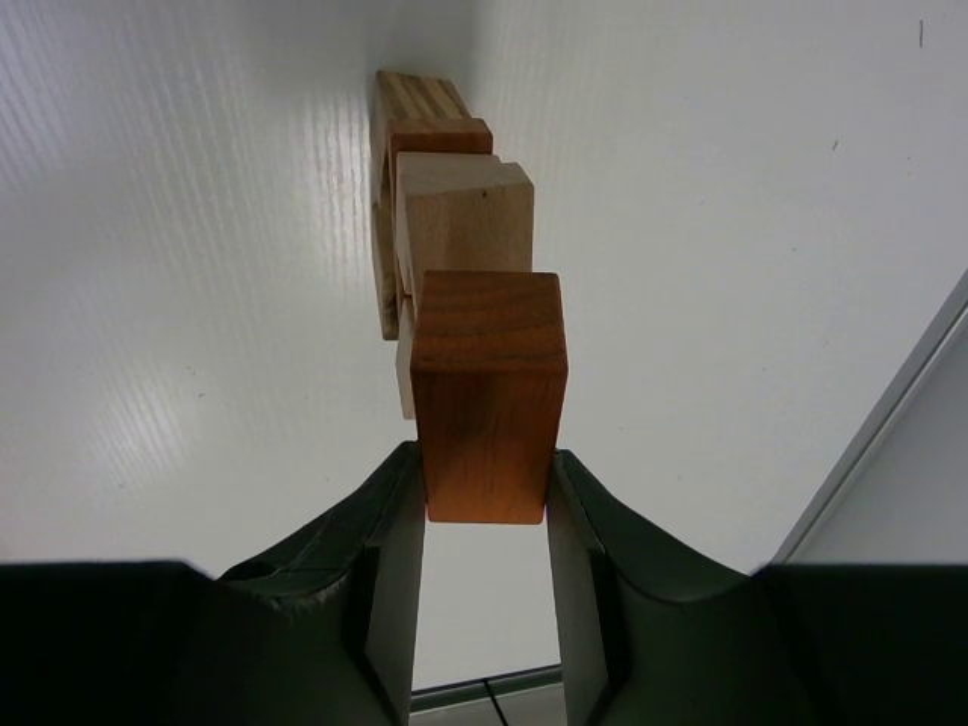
- How far must the arm move sideways so the gripper is aligned with the tower at (456, 212)?
- Left 0.6 centimeters
- The tower at (456, 212) — how far ahead of the fingertips along the approach axis?
- 3.4 centimeters
- What distance lies between the reddish-brown block at (487, 386) and the tips of the gripper?
- 4.0 centimeters
